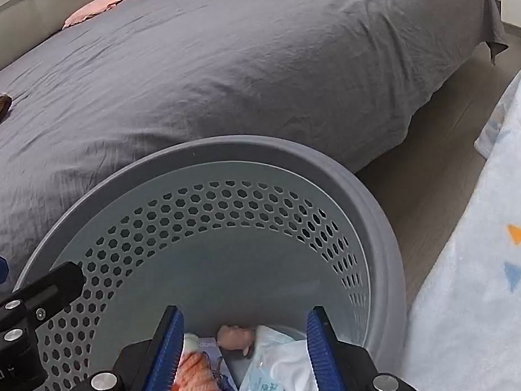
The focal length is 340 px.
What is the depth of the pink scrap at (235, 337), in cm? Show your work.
Physical size: about 4.4 cm
Opposite edges: (217, 332), (252, 343)
Size in pixels = sqrt((252 - 217)^2 + (343 - 332)^2) = 37 px
Depth = focal length * physical size / size in pixels = 340 * 4.4 / 37 = 40.4 cm
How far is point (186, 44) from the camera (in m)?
0.415
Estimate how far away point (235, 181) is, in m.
0.272
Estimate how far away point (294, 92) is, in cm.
39.5
